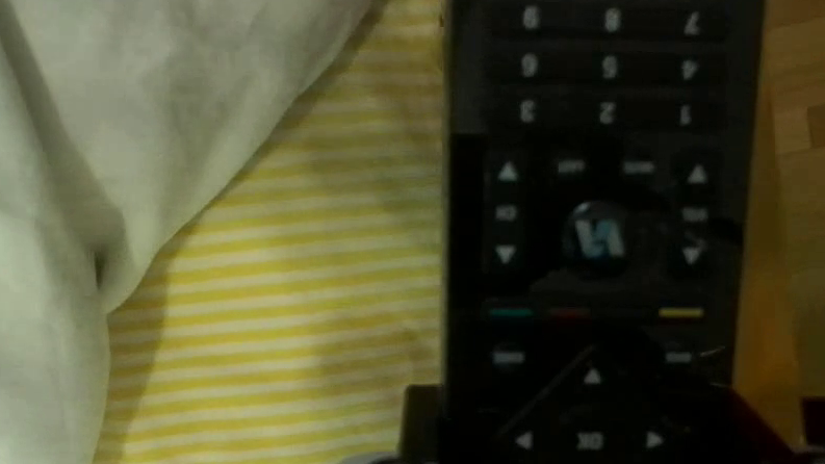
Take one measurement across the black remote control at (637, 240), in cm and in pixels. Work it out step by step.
True span ≈ 5.6 cm
Edges: (447, 238), (742, 242)
Span in the image = √((742 - 447)² + (242 - 238)²) = 295 px
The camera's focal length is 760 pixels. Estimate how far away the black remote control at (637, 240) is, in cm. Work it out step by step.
Distance from the camera = focal length · true span / span in the image = 760 · 5.6 / 295 = 14.4 cm
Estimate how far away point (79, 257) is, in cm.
20.0
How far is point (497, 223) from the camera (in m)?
0.14
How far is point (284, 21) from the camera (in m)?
0.20
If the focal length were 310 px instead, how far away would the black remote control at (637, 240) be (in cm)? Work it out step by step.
Distance from the camera = focal length · true span / span in the image = 310 · 5.6 / 295 = 5.9 cm
